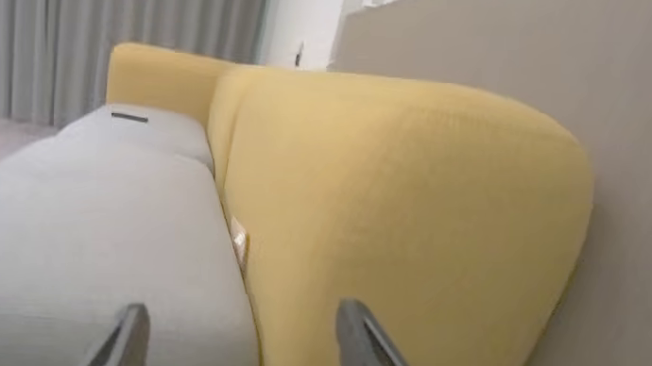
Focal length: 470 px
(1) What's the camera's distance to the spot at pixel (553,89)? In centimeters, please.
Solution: Close to 74.7 cm.
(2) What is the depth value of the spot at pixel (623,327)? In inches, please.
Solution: 21.2 in.
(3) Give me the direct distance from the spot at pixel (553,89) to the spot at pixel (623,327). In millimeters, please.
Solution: It's about 351 mm.
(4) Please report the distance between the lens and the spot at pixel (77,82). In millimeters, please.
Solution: About 3371 mm from the camera.
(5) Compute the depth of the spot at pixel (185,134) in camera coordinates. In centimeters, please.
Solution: 198.4 cm or so.
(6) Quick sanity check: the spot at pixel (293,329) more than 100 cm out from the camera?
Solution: Nope
